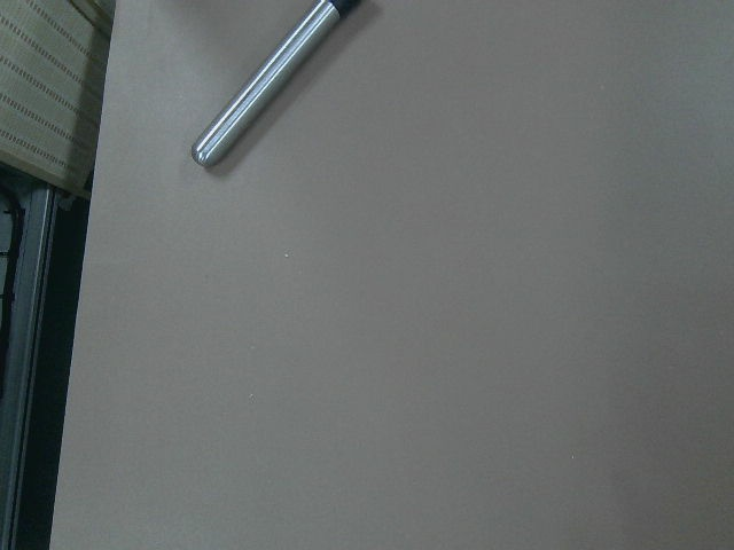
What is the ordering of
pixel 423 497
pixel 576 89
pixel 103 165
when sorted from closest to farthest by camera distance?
pixel 423 497, pixel 576 89, pixel 103 165

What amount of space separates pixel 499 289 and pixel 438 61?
0.196 m

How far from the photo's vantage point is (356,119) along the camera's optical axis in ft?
1.452

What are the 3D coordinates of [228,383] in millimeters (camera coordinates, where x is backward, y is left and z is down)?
(-426, 111, 84)

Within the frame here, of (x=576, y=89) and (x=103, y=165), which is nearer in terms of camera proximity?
(x=576, y=89)

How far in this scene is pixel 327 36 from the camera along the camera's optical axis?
453mm

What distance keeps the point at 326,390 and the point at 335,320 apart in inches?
2.17

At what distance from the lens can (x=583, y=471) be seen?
39.5cm

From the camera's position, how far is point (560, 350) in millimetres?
406

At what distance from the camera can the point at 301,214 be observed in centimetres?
43.7

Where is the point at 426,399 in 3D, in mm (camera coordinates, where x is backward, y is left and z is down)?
(-411, -45, 93)

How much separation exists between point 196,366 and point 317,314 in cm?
10.6

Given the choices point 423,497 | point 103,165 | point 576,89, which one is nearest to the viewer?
point 423,497

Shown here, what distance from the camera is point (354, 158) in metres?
0.439

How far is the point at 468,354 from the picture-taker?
1.352 feet

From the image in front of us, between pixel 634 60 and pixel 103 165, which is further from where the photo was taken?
pixel 103 165

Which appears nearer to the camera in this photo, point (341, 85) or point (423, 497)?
point (423, 497)

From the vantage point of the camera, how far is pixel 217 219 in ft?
1.453

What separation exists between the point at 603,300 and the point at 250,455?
298 mm

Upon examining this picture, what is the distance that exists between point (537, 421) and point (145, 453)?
308 mm

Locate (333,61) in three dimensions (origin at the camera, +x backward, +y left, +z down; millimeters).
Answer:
(-451, 29, -183)

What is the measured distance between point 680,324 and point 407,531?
258 millimetres

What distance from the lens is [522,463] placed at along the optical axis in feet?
1.310
